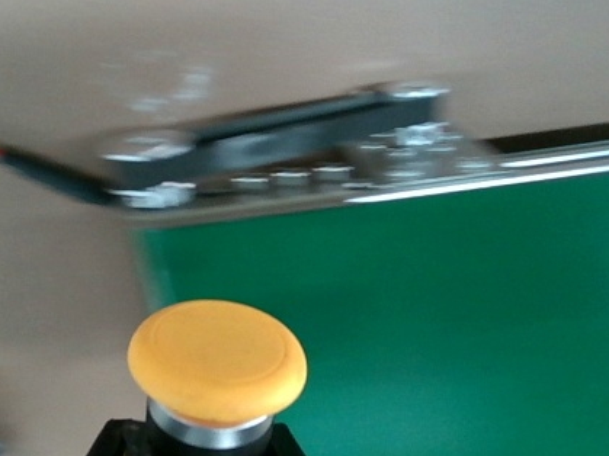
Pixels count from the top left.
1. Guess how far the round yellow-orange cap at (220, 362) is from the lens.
12 centimeters
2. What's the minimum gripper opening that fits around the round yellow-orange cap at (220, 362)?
4 centimeters
